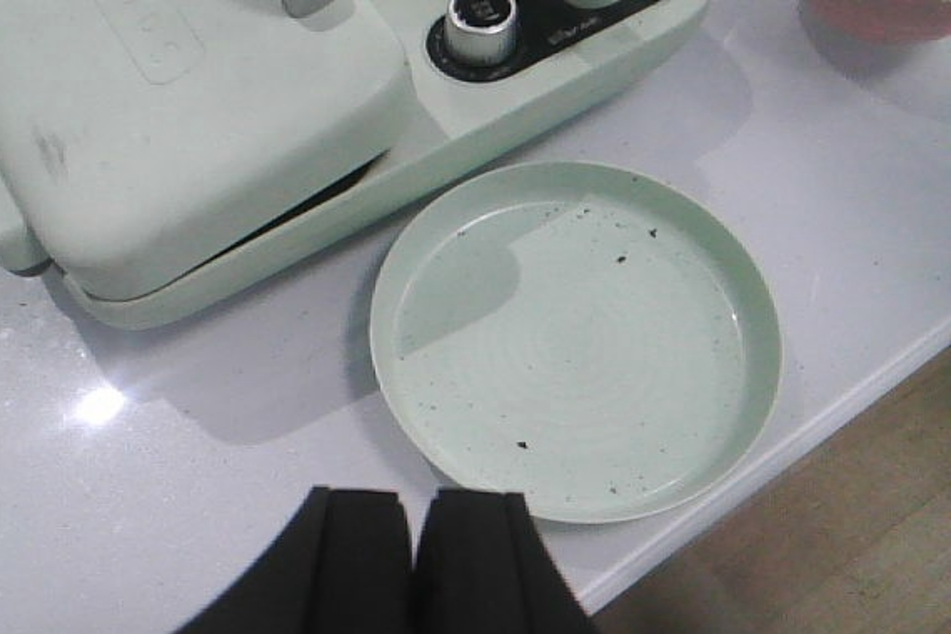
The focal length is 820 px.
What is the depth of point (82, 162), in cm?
31.4
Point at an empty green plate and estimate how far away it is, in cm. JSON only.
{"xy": [576, 342], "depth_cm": 38.4}
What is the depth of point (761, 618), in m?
1.053
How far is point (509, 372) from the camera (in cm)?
37.8
